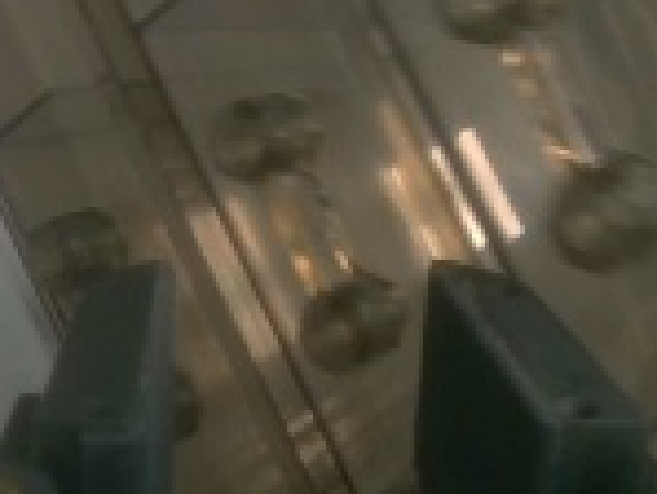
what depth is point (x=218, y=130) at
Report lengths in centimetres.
12.6 cm
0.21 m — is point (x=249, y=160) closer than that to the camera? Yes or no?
yes
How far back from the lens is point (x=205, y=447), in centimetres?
13.7 cm
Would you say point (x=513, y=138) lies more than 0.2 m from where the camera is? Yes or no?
no
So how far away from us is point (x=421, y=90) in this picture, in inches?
4.4 in
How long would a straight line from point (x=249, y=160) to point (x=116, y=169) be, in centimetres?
2.3 cm
